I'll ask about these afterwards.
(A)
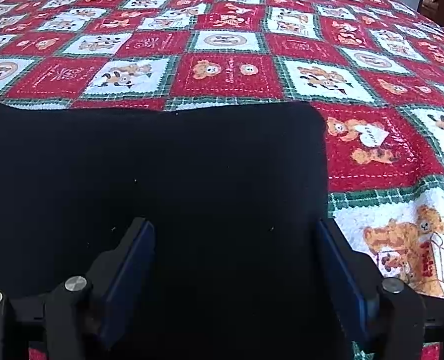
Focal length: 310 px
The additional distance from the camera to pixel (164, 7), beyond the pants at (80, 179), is 13.9 inches.
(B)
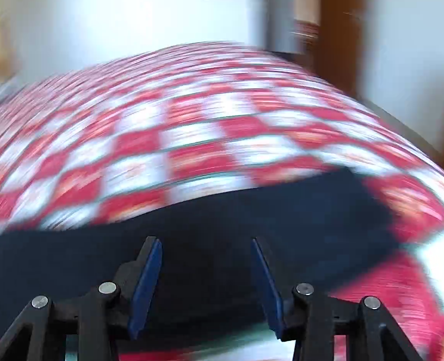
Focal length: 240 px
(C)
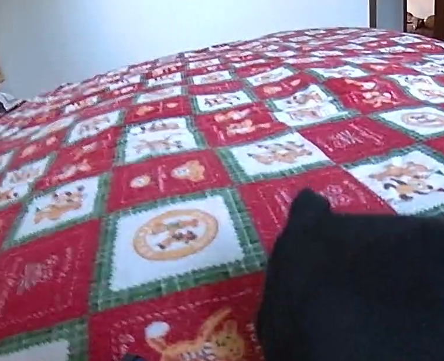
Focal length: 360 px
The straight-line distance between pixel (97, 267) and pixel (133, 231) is 1.4 inches.
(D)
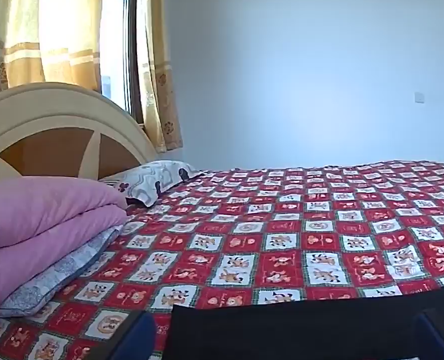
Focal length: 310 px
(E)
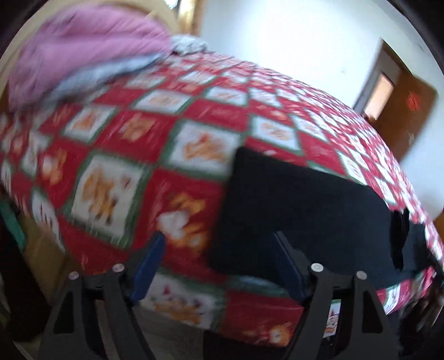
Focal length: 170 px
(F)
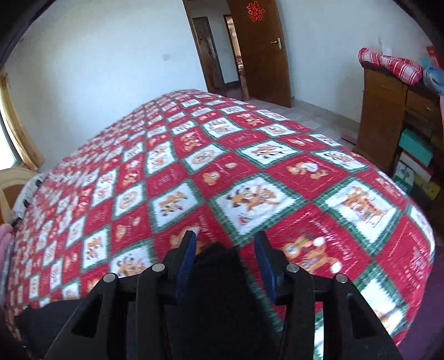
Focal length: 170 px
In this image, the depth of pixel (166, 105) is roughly 32.9 inches.
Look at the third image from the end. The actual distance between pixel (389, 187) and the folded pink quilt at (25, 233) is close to 49.4 inches.
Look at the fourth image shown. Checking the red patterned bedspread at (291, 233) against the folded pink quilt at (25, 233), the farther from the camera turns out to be the red patterned bedspread.
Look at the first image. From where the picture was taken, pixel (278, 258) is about 4.7 inches away.
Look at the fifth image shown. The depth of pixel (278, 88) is 21.0 inches.
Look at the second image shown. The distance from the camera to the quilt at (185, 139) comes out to 15.7 inches.
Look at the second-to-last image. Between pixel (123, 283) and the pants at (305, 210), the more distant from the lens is the pants at (305, 210).
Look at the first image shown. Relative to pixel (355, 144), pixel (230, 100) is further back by 1.5 inches.
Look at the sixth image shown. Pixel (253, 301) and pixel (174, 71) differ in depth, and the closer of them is pixel (253, 301).
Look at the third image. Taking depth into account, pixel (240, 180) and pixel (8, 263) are 7.3 inches apart.
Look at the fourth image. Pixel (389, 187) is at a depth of 44.6 inches.
